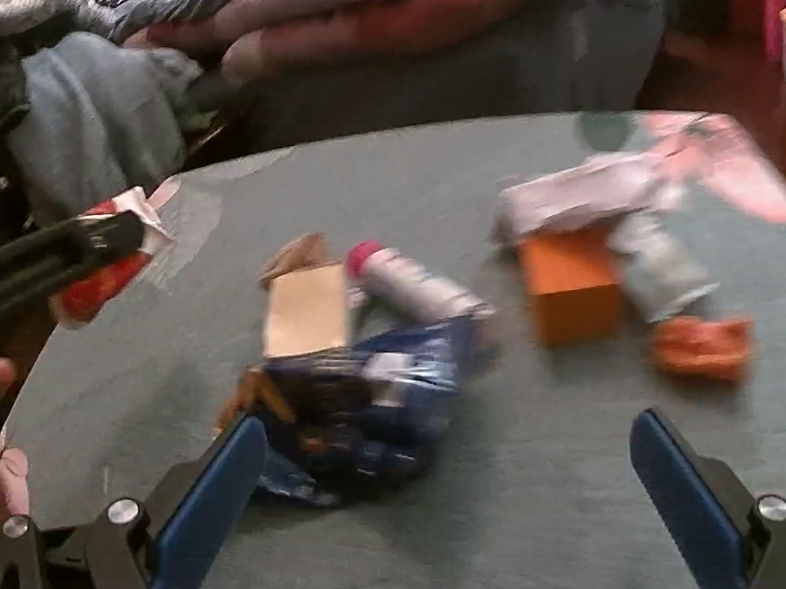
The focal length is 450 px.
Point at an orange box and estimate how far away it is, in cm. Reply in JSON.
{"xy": [569, 272], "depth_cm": 17.7}
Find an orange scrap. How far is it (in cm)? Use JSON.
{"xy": [688, 346], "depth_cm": 16.2}
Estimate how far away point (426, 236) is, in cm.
26.6
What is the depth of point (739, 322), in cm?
15.6
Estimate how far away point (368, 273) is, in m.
0.224
